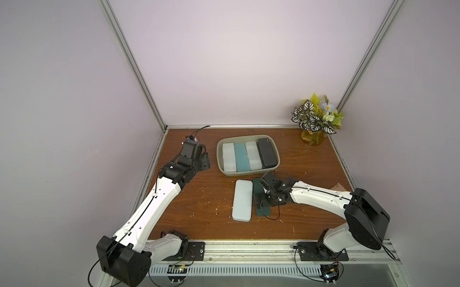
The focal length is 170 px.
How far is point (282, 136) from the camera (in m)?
1.19
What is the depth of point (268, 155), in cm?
104.0
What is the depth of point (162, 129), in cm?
125.2
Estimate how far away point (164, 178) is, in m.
0.50
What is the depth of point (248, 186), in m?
0.92
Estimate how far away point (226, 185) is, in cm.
95.4
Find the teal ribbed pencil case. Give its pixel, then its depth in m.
(242, 160), 1.035 m
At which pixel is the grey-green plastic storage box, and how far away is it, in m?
(253, 153), 1.056 m
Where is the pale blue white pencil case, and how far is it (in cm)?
(243, 191), 90.3 cm
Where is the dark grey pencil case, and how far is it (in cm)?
(268, 158), 101.0 cm
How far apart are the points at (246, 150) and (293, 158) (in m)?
0.29
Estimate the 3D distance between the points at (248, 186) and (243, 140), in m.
0.31
